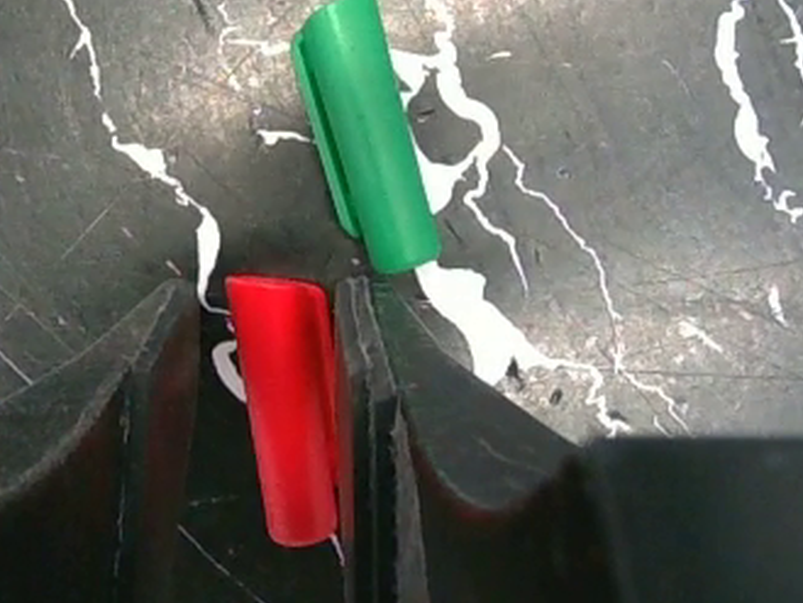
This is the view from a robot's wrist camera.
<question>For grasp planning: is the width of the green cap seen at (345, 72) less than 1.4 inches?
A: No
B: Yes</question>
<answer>B: Yes</answer>
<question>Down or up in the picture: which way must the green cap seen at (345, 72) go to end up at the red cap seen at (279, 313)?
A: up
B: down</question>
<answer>B: down</answer>
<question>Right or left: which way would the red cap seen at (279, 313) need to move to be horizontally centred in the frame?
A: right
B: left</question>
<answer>A: right</answer>
